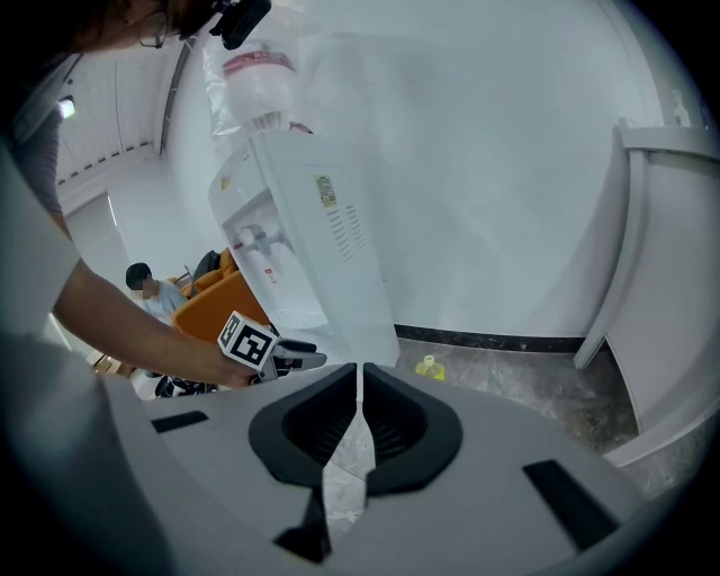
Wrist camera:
1. Out of pixel <226, 351> and pixel <507, 372>, which is closer in?
A) pixel <507, 372> B) pixel <226, 351>
B
2. Need the closer of pixel <232, 318> and pixel <363, 277> to the camera.
A) pixel <232, 318> B) pixel <363, 277>
A
3. Compare pixel <332, 163> with pixel <316, 143>: which one is closer to the camera?
A) pixel <332, 163> B) pixel <316, 143>
B
4. What depth does the camera see pixel <271, 299> at?
A) 96.4 cm B) 45.2 cm
B
5. how far is pixel <507, 372> from pixel <226, 351> in real life
A) 142.0 cm B) 32.8 cm C) 53.5 cm D) 87.1 cm
D
6. Pixel <316, 143> and pixel <363, 277>: distance?
A) 32.7 cm B) 55.6 cm
A
7. How far do you reckon pixel <271, 299> is from pixel <232, 318>?
A) 20.2 cm B) 44.4 cm
A
